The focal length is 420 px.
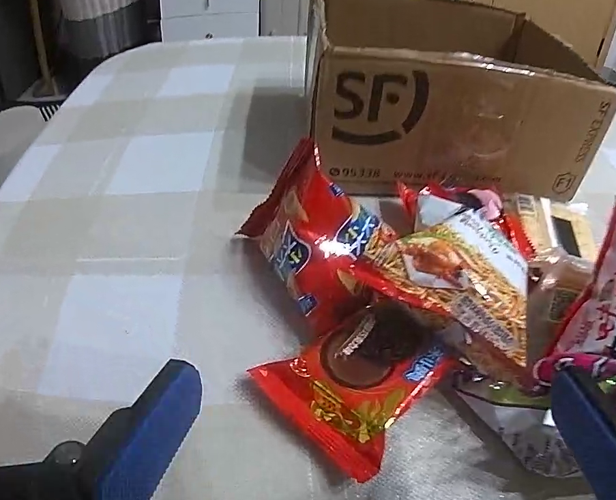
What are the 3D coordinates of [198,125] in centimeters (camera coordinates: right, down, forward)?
(-11.1, -12.1, 39.3)

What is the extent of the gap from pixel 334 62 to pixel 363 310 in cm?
13.7

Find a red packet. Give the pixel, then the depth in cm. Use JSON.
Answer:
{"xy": [350, 396], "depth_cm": 17.4}

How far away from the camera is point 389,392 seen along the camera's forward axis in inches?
6.76

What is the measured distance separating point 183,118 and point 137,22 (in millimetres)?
1485

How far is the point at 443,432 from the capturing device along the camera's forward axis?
0.599 ft

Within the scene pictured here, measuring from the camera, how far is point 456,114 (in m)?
0.240

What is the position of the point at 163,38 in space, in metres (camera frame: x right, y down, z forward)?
(-0.611, -0.831, 1.461)

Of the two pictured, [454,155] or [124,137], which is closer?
[454,155]

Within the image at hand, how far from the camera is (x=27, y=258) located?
0.270 metres

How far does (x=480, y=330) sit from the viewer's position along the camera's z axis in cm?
14.8

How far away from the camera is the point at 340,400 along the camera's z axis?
0.174 metres

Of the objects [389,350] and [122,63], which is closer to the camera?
[389,350]

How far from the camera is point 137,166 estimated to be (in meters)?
0.345

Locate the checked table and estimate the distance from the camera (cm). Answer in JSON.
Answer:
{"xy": [115, 239], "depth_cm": 28.3}

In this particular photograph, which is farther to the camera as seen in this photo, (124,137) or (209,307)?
(124,137)

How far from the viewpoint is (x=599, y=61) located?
7.294 ft

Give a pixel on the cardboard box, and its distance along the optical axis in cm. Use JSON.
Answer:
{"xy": [456, 123], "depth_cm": 24.5}

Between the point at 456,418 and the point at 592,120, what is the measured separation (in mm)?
222

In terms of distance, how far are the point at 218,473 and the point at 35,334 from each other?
0.152 metres
